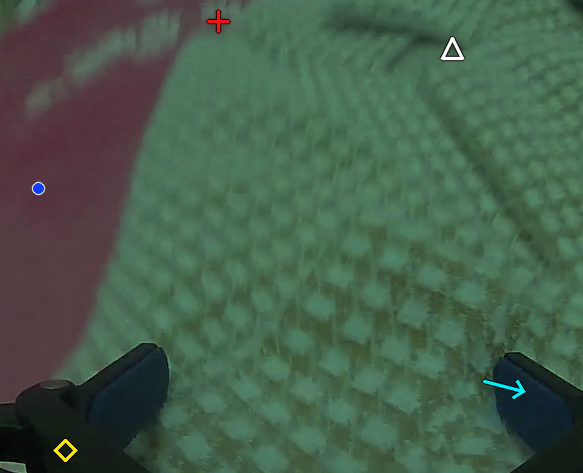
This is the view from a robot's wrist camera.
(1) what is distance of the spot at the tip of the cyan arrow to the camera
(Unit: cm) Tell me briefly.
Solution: Depth: 11.3 cm.
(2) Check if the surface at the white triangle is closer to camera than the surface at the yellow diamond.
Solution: no
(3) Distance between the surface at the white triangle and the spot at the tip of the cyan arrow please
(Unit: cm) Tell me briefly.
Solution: Straight line: 24.7 cm.
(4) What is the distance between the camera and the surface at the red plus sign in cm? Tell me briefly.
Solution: Roughly 39.4 cm from the viewpoint.
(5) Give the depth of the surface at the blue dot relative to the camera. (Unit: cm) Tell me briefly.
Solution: The surface at the blue dot sits about 28.6 cm away.
